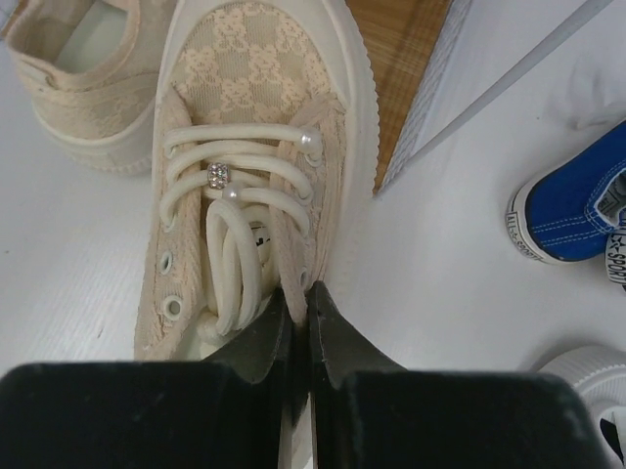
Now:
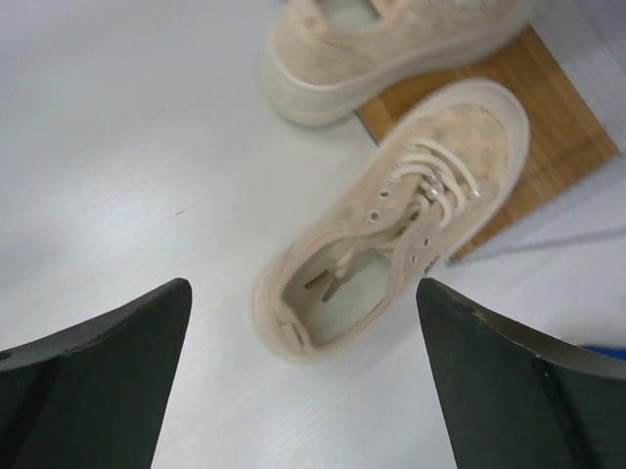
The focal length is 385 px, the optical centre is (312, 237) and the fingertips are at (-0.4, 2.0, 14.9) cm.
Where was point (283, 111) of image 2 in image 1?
[114, 174]
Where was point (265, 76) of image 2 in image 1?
[68, 155]
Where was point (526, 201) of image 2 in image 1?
[405, 89]
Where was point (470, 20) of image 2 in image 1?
out of view
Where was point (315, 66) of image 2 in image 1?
[100, 118]
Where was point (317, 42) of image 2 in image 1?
[77, 96]
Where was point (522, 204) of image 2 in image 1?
[403, 94]
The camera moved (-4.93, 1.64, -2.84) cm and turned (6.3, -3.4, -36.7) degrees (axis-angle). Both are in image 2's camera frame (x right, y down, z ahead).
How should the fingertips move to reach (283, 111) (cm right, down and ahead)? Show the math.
Same point in image 1: (114, 174)
Lens distortion: small
Without the rotation = (114, 174) rotated by (-6.3, 3.4, 36.7) degrees = (205, 122)
Disparity in x = 205 - 283 = -78 px
Pixels from centre = 205 - 312 = -107 px
Depth = (focal length × move right - pixels from centre × move ahead) / disparity = (385 × (-4.93) - (-107) × (-2.84)) / (-78) = (-1898.05 - 303.88) / (-78) = -2201.93 / (-78) = 28.2 cm
Right of the camera = (x - centre x) × depth / focal length = (283 - 312) × 28.2 / 385 = -2.1 cm
Down from the camera = (y - centre y) × depth / focal length = (111 - 237) × 28.2 / 385 = -9.2 cm
Offset = (right, down, depth) - fingertips = (-2.1, -9.2, 28.2) - (-0.4, 2.0, 14.9) = (-1.7, -11.2, 13.3) cm
Is that point where the fingertips would close? no
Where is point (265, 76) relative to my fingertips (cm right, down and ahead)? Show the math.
Same point in image 1: (68, 155)
Lens distortion: small
Without the rotation = (68, 155) rotated by (-6.3, 3.4, 36.7) degrees = (183, 84)
Disparity in x = 183 - 265 = -82 px
Pixels from centre = 183 - 312 = -129 px
Depth = (focal length × move right - pixels from centre × move ahead) / disparity = (385 × (-4.93) - (-129) × (-2.84)) / (-82) = (-1898.05 - 366.36) / (-82) = -2264.41 / (-82) = 27.6 cm
Right of the camera = (x - centre x) × depth / focal length = (265 - 312) × 27.6 / 385 = -3.4 cm
Down from the camera = (y - centre y) × depth / focal length = (76 - 237) × 27.6 / 385 = -11.5 cm
Offset = (right, down, depth) - fingertips = (-3.4, -11.5, 27.6) - (-0.4, 2.0, 14.9) = (-3.0, -13.5, 12.7) cm
Is that point where the fingertips would close? no
